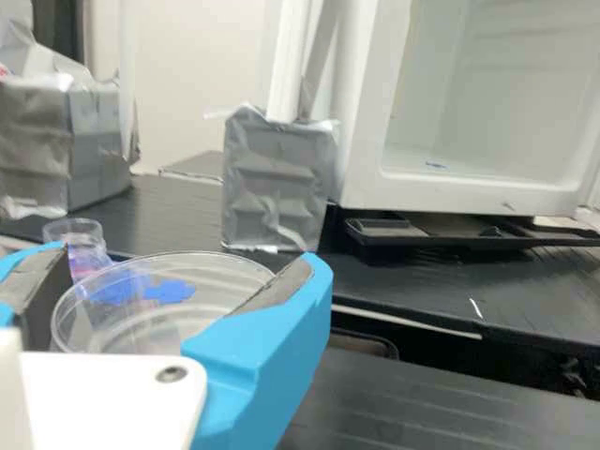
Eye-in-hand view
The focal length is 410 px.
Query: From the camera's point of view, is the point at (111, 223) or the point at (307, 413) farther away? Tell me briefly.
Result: I'd go with the point at (111, 223).
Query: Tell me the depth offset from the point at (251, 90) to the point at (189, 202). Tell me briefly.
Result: -0.630 m, approximately.
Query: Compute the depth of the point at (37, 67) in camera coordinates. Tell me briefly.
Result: 0.400 m from the camera.
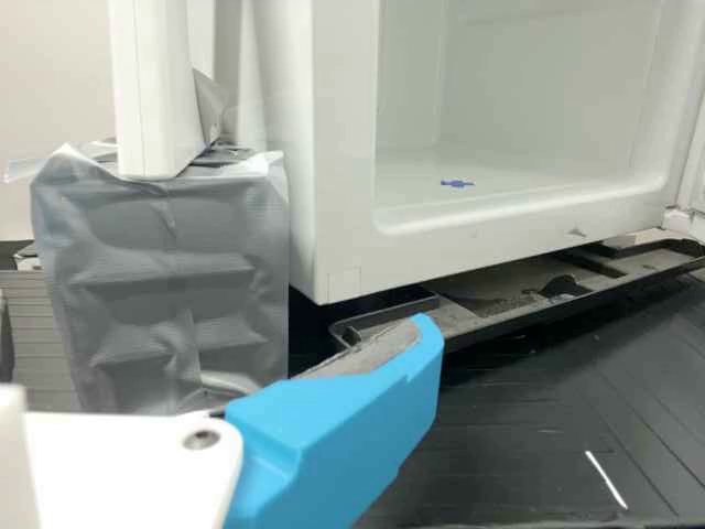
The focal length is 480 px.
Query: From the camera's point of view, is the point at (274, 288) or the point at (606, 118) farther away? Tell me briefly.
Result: I'd go with the point at (606, 118).
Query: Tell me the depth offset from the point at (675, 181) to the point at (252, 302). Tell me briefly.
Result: -0.160 m, approximately.
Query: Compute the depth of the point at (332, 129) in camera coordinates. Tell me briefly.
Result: 0.217 m from the camera.
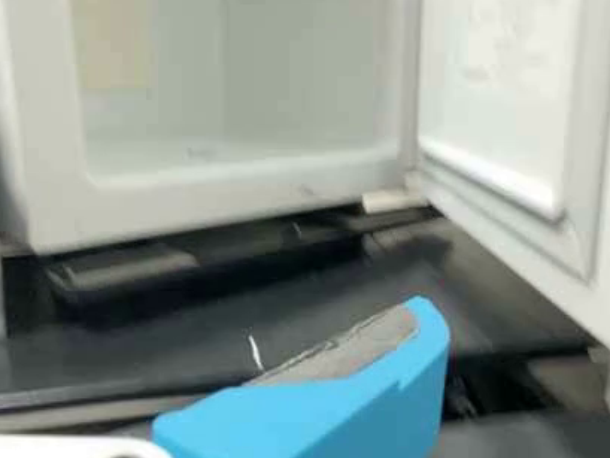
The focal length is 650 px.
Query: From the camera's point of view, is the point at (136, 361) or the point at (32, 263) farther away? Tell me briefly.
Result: I'd go with the point at (32, 263).
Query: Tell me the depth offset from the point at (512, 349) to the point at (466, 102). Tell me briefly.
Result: 0.082 m, approximately.
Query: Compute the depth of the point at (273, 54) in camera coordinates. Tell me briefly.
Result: 0.655 m from the camera.
